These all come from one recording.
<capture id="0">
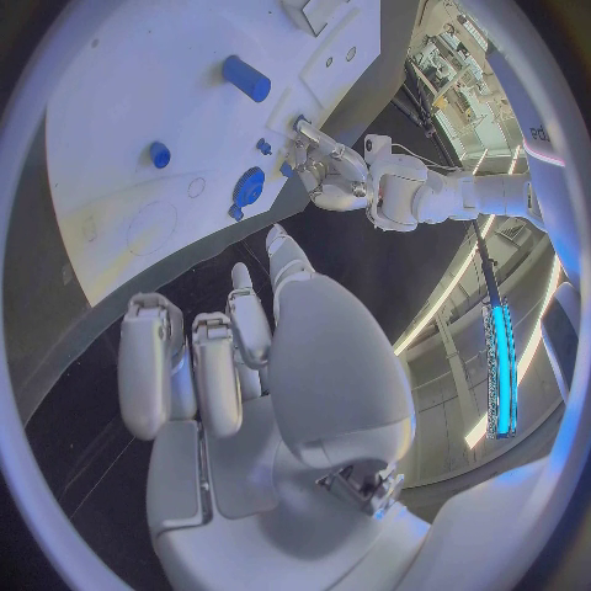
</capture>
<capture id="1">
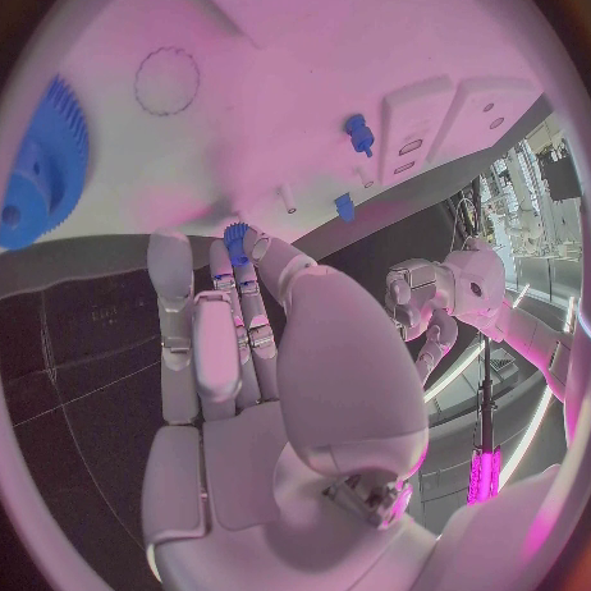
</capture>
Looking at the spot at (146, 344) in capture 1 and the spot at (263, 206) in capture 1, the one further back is the spot at (146, 344) in capture 1.
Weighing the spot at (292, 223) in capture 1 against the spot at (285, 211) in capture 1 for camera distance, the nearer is the spot at (285, 211) in capture 1.
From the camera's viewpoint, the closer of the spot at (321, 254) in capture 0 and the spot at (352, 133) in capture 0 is the spot at (352, 133) in capture 0.
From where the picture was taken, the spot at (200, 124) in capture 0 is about 10 cm away.
